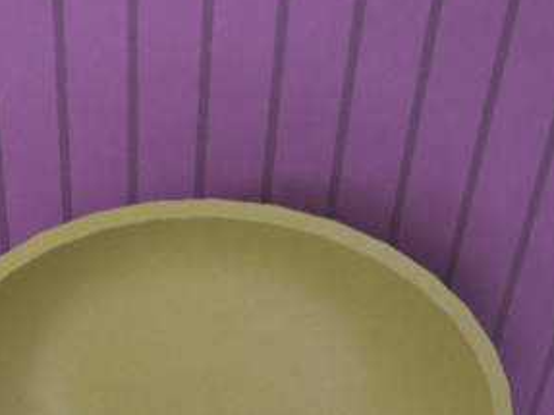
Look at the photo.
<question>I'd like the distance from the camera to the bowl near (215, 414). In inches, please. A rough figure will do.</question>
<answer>Estimated at 7 inches.</answer>
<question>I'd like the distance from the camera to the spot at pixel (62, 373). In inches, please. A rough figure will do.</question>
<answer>Estimated at 7 inches.</answer>
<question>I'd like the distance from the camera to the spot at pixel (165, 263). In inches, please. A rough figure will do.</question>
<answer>Estimated at 6 inches.</answer>
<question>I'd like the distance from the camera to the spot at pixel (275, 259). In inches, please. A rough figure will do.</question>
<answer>Estimated at 6 inches.</answer>
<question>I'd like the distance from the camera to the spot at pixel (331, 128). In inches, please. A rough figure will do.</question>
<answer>Estimated at 6 inches.</answer>
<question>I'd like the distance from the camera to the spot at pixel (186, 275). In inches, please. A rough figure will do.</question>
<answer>Estimated at 6 inches.</answer>
